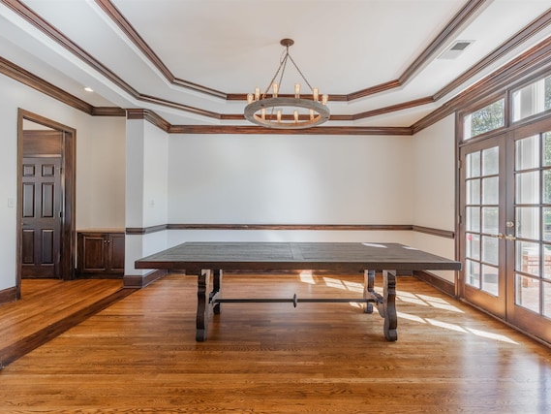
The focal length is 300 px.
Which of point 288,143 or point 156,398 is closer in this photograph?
point 156,398

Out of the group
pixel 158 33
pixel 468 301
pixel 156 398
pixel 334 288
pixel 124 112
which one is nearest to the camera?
pixel 156 398

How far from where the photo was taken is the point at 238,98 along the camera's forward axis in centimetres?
446

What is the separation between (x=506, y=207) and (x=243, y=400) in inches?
121

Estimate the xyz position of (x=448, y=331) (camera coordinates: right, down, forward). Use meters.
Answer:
(1.70, 1.22, 2.84)

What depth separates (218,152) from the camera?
5.42 meters

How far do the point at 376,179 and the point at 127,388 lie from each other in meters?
4.69

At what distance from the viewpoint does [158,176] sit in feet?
16.7

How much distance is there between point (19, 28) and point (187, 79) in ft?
5.72

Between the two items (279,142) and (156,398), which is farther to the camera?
(279,142)

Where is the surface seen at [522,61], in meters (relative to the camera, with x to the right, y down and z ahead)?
(2.35, -1.38, 2.72)

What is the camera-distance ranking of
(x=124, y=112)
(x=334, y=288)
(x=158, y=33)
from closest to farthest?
(x=158, y=33), (x=334, y=288), (x=124, y=112)

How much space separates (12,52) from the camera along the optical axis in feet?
10.9

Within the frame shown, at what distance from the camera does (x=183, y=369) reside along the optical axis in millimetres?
2237

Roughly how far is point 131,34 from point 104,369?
2867mm

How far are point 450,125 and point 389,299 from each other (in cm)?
275

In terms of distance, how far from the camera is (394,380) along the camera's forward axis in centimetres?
206

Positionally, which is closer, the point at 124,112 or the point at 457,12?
the point at 457,12

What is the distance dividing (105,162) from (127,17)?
3.23 metres

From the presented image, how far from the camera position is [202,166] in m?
5.44

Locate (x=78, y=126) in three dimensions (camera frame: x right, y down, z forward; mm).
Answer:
(-3195, -1311, 4949)

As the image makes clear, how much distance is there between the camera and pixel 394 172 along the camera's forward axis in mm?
5321

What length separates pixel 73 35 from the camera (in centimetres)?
274
